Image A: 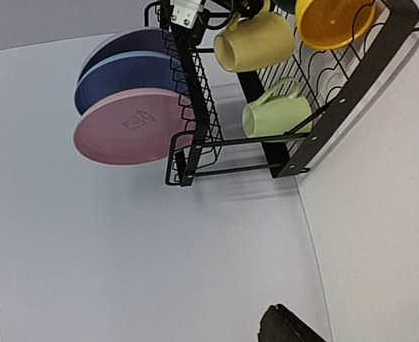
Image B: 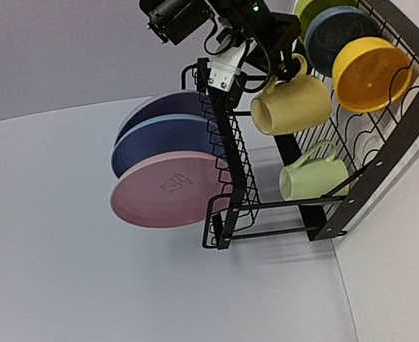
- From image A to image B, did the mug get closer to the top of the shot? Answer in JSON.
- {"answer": "no"}
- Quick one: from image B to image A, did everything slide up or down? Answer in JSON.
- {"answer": "up"}
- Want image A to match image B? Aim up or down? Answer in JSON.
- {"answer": "up"}
